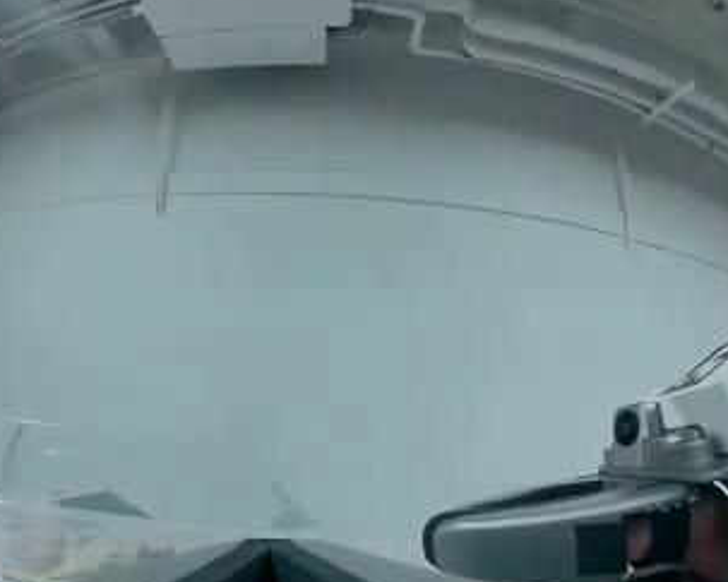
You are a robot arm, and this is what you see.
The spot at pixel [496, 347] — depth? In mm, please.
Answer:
1760 millimetres.
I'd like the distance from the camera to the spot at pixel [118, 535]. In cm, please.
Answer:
23.4 centimetres.
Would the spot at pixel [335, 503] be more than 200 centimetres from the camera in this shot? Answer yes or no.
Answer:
No.
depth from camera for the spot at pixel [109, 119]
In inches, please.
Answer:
73.4 inches.
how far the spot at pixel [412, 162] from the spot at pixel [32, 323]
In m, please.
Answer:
2.293 metres.
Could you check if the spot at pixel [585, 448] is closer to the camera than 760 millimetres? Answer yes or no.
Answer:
No.
